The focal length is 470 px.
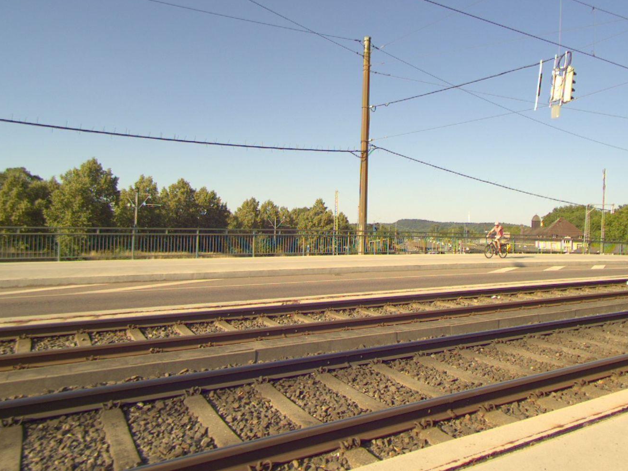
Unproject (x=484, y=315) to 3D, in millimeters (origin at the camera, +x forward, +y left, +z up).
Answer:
(7277, -2631, -1178)

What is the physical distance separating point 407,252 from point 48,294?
17.3 m

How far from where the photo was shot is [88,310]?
895 centimetres

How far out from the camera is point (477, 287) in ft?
34.9

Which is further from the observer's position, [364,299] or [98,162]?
[98,162]

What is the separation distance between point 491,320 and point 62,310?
7.77 metres

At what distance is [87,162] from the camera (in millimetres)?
57422

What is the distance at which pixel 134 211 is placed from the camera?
56.3 metres

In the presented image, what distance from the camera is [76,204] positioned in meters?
36.2

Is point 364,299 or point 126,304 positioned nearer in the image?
point 364,299

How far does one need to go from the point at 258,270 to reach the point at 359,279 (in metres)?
3.89

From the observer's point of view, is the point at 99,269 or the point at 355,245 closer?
the point at 99,269

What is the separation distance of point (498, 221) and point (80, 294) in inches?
842

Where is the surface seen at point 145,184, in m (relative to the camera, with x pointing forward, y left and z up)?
(69.51, 24.95, 7.24)

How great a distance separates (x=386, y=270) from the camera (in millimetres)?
18198

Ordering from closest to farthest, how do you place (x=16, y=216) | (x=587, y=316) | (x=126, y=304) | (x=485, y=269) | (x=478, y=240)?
(x=587, y=316)
(x=126, y=304)
(x=485, y=269)
(x=478, y=240)
(x=16, y=216)

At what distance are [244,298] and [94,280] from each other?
590 centimetres

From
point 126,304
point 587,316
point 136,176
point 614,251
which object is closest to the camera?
point 587,316

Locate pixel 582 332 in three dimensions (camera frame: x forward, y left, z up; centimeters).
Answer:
(681, -388, -135)

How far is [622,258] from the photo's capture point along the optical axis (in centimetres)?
2887

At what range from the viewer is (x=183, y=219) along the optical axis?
74817 mm

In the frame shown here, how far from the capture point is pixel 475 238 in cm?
2882

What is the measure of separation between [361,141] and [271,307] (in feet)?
60.1
